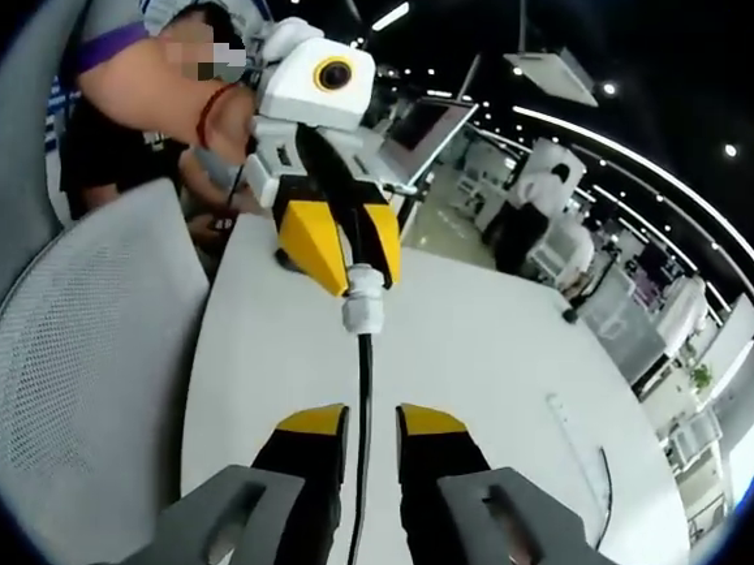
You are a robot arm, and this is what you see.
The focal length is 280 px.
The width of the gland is 1.9 cm.
